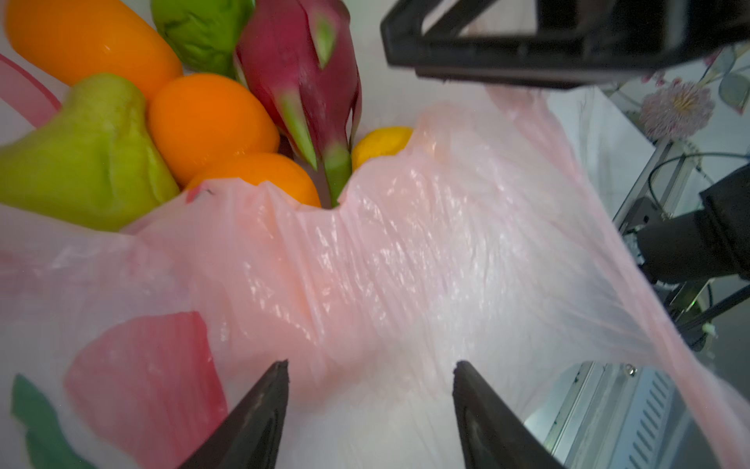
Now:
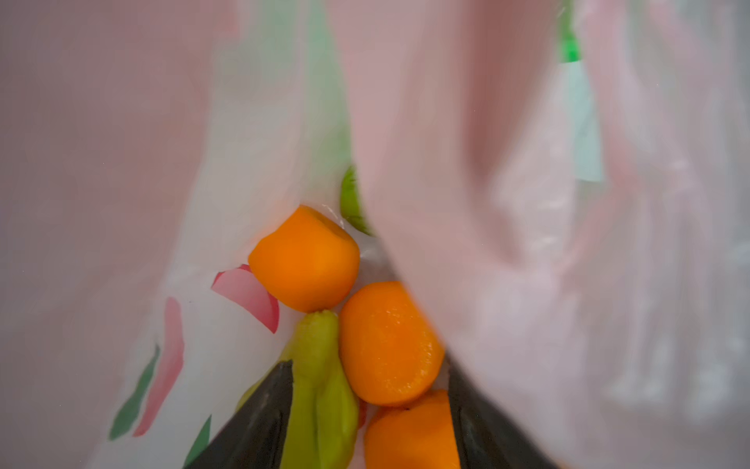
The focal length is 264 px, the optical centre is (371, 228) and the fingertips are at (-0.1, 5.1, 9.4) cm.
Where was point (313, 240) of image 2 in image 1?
[103, 18]
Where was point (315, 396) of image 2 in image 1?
[105, 139]
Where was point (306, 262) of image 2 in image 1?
[91, 33]
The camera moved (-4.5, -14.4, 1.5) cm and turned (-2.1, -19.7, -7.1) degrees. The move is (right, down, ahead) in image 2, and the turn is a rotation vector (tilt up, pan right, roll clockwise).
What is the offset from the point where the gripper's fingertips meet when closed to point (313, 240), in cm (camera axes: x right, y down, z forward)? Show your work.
Same point in image 1: (103, 18)
Lens distortion: small
Without the rotation = (103, 18) rotated by (2.1, 19.7, 7.1) degrees = (260, 28)
Shift in y = 28 - 240 = -212 px
Pixels from centre = 28 - 228 = -200 px
Depth = (focal length * move down - pixels from centre * move ahead) / shift = (264 * (-14.4) - (-200) * 1.5) / (-212) = (-3801.6 - (-300)) / (-212) = -3501.6 / (-212) = 16.5 cm
Right of the camera = (x - centre x) * depth / focal length = (313 - 371) * 16.5 / 264 = -3.6 cm
Down from the camera = (y - centre y) * depth / focal length = (240 - 228) * 16.5 / 264 = 0.8 cm
From the fingertips = (right, down, depth) - fingertips = (-3.6, 0.8, 16.5) - (-0.1, 5.1, 9.4) = (-3.5, -4.3, 7.1) cm
Between the fingers? no
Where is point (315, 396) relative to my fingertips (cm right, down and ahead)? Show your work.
Same point in image 1: (105, 139)
Lens distortion: small
Without the rotation = (105, 139) rotated by (2.1, 19.7, 7.1) degrees = (253, 128)
Shift in y = 128 - 396 = -268 px
Pixels from centre = 128 - 228 = -100 px
Depth = (focal length * move down - pixels from centre * move ahead) / shift = (264 * (-14.4) - (-100) * 1.5) / (-268) = (-3801.6 - (-150)) / (-268) = -3651.6 / (-268) = 13.6 cm
Right of the camera ≈ -2.9 cm
Down from the camera ≈ 8.2 cm
From the fingertips = (right, down, depth) - fingertips = (-2.9, 8.2, 13.6) - (-0.1, 5.1, 9.4) = (-2.8, 3.1, 4.2) cm
Between the fingers? no
